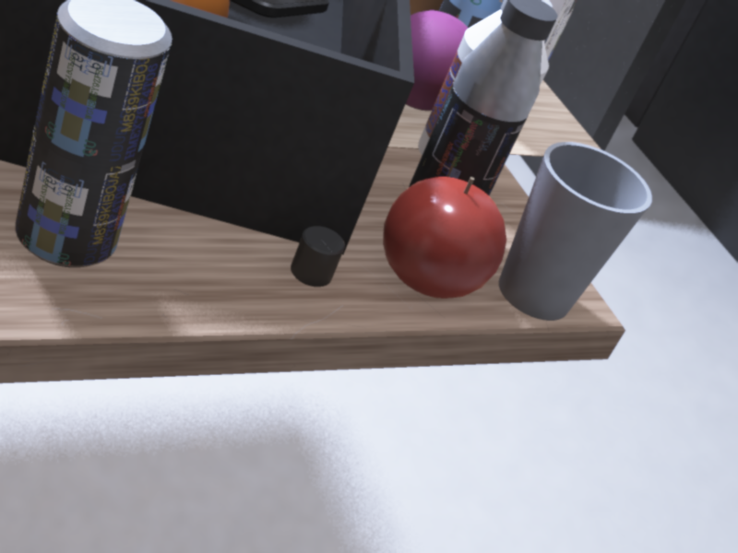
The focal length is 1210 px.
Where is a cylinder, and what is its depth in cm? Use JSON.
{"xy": [317, 256], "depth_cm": 66.2}
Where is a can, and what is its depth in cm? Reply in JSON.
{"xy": [90, 129], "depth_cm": 56.4}
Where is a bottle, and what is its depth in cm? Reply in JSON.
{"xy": [490, 99], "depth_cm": 69.6}
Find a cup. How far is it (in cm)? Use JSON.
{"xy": [570, 228], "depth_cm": 67.8}
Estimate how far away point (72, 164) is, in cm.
57.6
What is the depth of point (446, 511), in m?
1.696
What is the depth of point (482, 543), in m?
1.671
